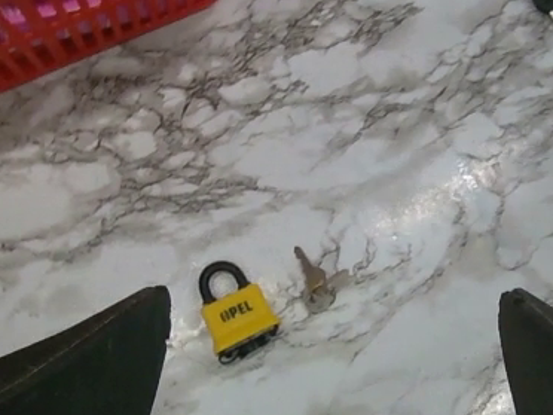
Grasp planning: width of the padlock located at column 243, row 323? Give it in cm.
Approx. 4.2 cm
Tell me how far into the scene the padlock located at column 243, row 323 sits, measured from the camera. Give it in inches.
Approx. 15.7 in
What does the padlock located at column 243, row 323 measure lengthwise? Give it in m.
Approx. 0.067 m
